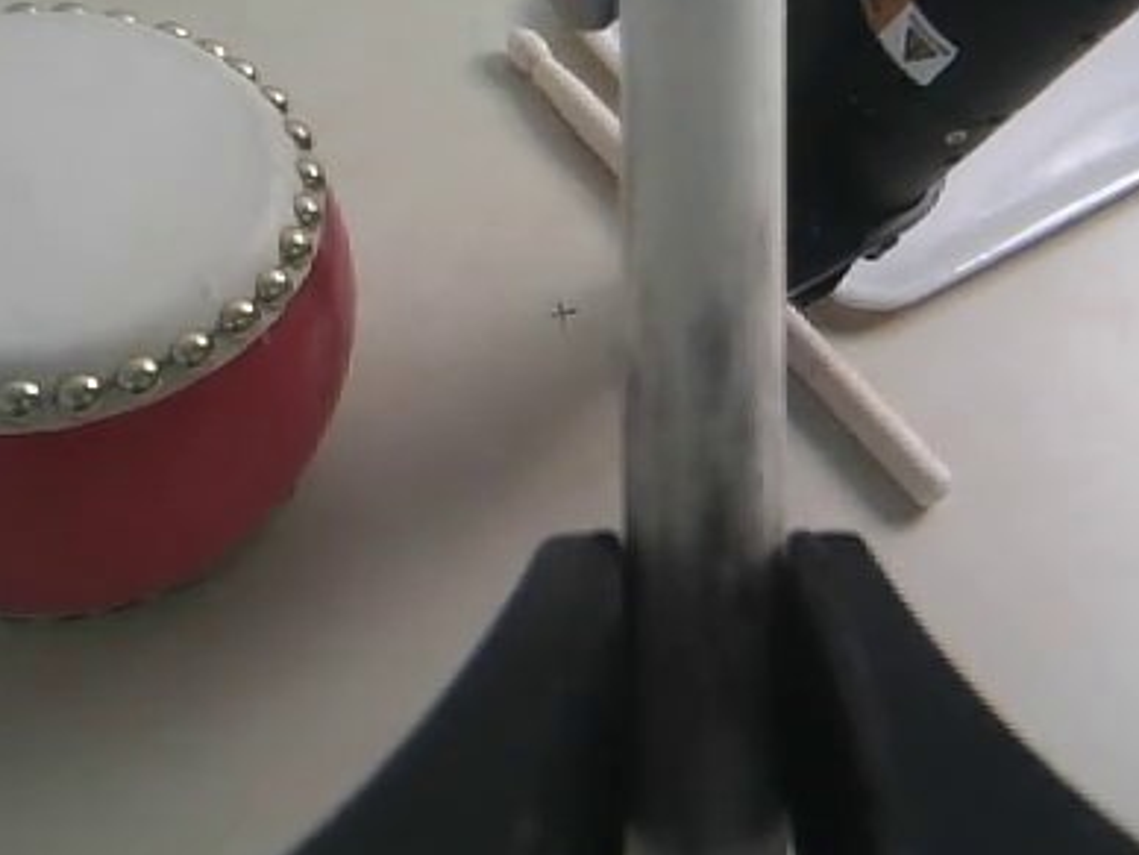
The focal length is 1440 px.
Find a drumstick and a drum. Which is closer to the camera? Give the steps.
Drumstick: pixel (885, 436), depth: about 44.8 cm
Drum: pixel (57, 268), depth: about 30.6 cm
Depths: 30.6 < 44.8
Closer to the camera: drum
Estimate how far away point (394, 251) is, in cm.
46.3
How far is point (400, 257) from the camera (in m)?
0.462
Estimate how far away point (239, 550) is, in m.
0.386
